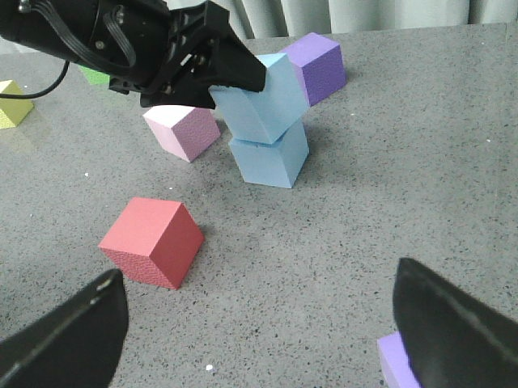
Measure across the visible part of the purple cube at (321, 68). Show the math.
Real size ≈ 8.2 cm
Opposite edges: (304, 36), (333, 91)
Size in pixels = sqrt((333 - 304)^2 + (91 - 36)^2) = 62 px
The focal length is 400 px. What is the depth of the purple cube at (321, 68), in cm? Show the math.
Depth = focal length * real size / size in pixels = 400 * 8.2 / 62 = 52.9 cm
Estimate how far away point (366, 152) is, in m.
0.438
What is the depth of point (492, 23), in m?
0.534
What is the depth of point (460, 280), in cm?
31.5
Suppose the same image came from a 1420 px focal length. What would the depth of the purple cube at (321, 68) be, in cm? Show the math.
Depth = focal length * real size / size in pixels = 1420 * 8.2 / 62 = 187.8 cm
